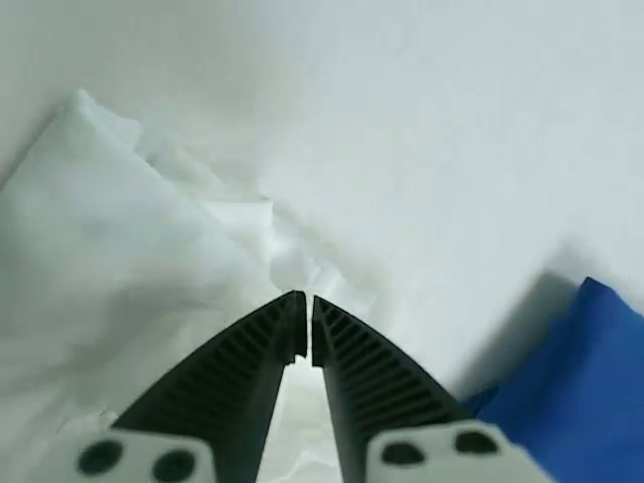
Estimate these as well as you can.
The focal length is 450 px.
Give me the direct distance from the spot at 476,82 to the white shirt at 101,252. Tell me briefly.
About 0.170 metres.
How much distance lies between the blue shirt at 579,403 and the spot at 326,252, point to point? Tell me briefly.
Just about 0.120 metres.
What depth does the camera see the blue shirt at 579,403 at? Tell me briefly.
I'd estimate 0.185 metres.
